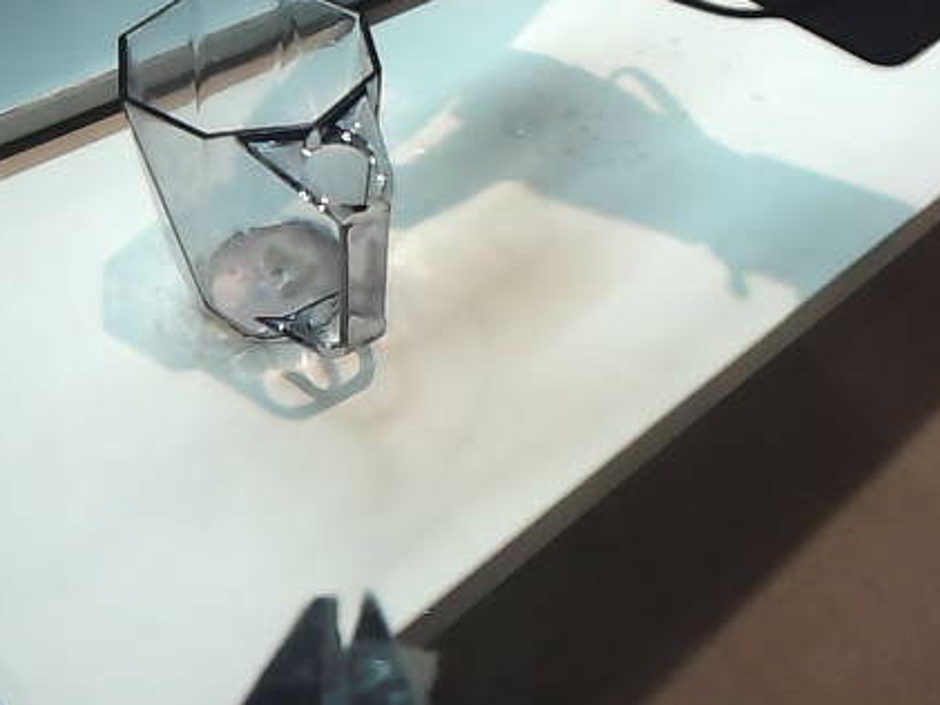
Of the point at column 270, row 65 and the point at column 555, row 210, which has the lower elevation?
The point at column 555, row 210
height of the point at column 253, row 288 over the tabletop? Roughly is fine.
0.03 m
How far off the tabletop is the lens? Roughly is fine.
0.28 m
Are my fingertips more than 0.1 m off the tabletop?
Yes
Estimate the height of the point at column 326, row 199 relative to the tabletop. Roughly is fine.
0.09 m
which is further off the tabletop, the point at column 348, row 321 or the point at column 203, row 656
The point at column 348, row 321
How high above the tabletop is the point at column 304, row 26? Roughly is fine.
0.09 m
